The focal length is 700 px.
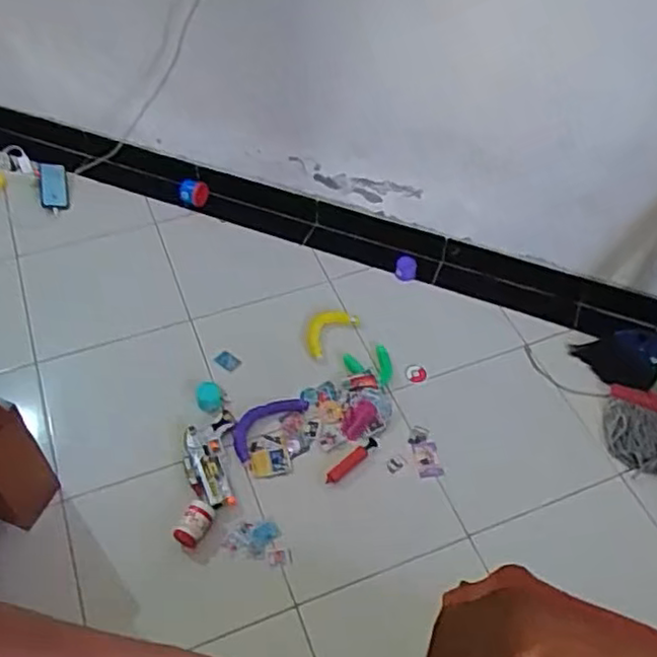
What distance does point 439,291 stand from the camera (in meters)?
1.94

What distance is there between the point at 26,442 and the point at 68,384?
0.45 meters

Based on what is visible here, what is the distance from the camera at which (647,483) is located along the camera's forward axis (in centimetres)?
158.6

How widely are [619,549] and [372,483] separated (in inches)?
21.59

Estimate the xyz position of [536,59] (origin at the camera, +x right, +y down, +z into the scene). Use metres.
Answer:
(0.393, -0.508, 1.324)

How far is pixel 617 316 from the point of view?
178.5 cm

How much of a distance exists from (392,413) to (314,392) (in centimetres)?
19.4

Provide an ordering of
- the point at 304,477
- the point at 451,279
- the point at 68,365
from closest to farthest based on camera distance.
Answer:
the point at 304,477 → the point at 68,365 → the point at 451,279

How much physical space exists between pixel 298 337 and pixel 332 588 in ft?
2.02

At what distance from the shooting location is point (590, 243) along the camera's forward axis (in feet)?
5.99

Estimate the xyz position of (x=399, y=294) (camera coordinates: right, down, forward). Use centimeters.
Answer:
(19.8, -9.4, 193.8)

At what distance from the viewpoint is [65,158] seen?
216.9cm

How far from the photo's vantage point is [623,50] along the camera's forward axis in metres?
1.29

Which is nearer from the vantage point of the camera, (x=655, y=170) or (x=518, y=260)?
(x=655, y=170)

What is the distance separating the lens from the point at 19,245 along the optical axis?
2.02m

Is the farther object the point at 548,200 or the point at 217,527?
the point at 548,200

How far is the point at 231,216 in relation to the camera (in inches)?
81.99

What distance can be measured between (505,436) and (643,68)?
850mm

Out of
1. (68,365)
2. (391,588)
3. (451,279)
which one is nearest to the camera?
(391,588)

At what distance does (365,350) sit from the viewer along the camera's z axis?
1744 mm

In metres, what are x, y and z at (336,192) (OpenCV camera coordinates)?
(0.021, -0.379, 1.951)

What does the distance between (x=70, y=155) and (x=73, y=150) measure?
1.9cm

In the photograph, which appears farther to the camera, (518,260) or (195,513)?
(518,260)
